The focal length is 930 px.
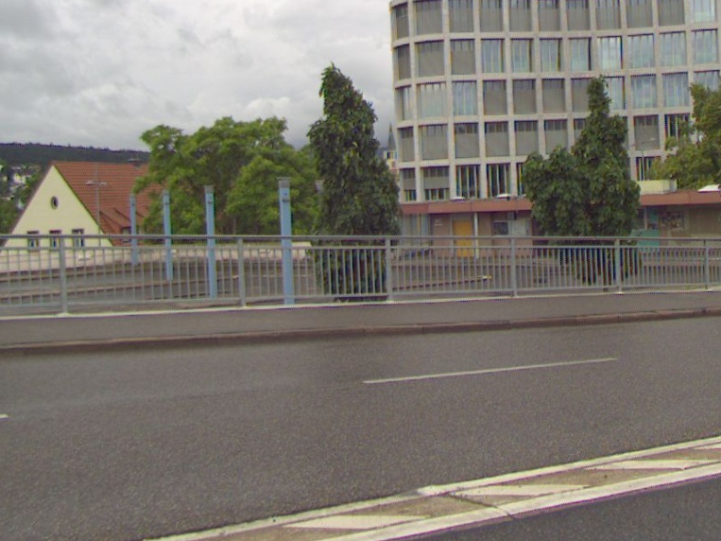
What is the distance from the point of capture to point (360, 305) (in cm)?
1344

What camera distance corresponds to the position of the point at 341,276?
1542 centimetres

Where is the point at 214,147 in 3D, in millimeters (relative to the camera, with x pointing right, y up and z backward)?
(-8650, 7092, -55440)

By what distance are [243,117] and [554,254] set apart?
4273 cm

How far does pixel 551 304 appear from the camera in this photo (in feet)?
45.7

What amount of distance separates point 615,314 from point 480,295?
221cm

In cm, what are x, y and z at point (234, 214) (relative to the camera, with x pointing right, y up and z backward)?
(-875, 382, -6562)

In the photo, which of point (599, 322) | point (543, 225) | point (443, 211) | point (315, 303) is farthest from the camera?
point (443, 211)

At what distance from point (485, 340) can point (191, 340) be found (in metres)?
3.36

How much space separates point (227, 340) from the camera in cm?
1082

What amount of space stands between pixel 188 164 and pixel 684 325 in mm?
45634

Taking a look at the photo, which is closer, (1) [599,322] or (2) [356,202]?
(1) [599,322]

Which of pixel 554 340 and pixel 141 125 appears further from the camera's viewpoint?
pixel 141 125

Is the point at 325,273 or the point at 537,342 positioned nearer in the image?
the point at 537,342

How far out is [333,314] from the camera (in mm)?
12300

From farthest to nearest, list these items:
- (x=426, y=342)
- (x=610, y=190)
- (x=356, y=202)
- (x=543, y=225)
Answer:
(x=543, y=225) → (x=610, y=190) → (x=356, y=202) → (x=426, y=342)

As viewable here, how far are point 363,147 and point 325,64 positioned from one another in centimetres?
146

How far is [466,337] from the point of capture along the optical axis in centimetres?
1105

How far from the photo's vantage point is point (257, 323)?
37.3ft

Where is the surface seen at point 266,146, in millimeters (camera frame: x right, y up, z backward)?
(-5660, 7330, -56723)

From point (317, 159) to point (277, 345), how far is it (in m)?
5.63

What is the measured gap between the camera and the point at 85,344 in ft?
33.6

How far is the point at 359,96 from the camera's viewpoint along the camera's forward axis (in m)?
15.6
